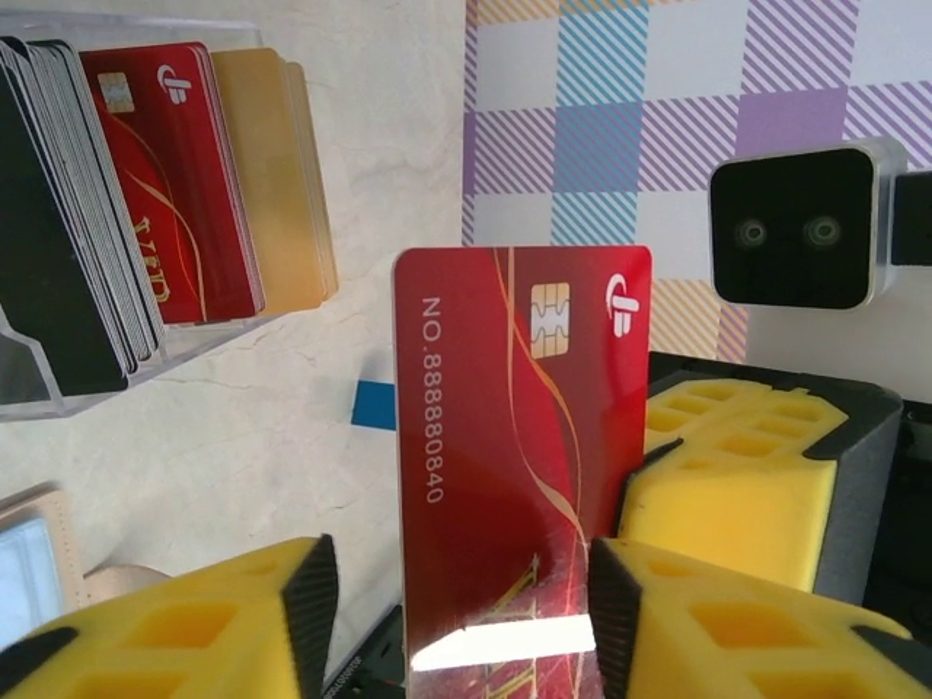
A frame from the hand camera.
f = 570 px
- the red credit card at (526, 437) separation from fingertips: 0.025 meters.
